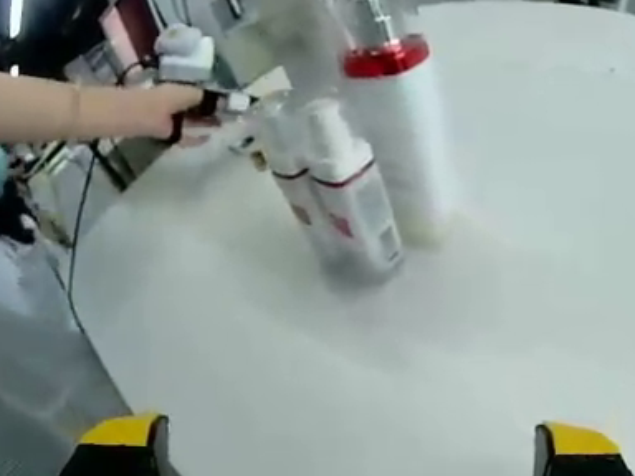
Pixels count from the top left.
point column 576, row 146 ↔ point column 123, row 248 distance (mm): 524
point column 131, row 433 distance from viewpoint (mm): 81
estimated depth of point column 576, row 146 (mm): 239
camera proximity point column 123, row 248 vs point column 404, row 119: point column 404, row 119
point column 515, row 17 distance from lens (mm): 580
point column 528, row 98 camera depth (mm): 317
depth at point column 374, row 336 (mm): 195
